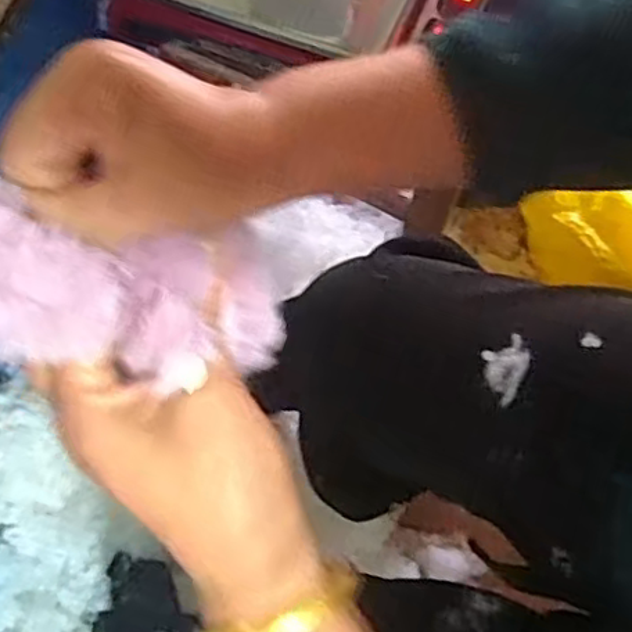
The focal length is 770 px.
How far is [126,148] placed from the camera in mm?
256

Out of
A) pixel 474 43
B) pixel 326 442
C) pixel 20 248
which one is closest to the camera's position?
pixel 20 248

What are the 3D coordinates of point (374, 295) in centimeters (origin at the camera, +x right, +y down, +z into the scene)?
(3.6, -1.5, 50.1)

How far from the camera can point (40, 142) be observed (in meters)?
0.25

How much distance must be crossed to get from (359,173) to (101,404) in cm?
13.2

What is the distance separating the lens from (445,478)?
51.2 centimetres

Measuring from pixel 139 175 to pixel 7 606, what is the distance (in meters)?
0.67

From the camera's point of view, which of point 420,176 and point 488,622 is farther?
point 488,622

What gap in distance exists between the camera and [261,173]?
288 mm

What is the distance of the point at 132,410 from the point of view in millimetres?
270

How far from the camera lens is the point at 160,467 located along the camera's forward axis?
26.8 centimetres

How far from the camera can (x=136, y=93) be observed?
0.25 metres

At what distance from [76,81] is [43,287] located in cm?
7.1

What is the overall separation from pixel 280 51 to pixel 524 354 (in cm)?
28.8

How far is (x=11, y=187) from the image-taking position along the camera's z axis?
0.829ft

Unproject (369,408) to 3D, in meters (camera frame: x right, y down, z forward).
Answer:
(0.033, 0.057, 0.513)

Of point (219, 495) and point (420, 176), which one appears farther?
point (420, 176)

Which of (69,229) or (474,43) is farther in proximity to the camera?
(474,43)

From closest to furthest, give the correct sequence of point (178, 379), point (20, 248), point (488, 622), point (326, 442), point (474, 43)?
point (20, 248)
point (178, 379)
point (474, 43)
point (488, 622)
point (326, 442)

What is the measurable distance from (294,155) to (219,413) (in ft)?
0.33

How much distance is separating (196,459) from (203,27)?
41.3 cm

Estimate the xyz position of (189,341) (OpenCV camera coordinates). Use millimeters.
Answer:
(-43, 8, 260)

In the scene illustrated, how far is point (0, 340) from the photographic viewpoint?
0.781ft
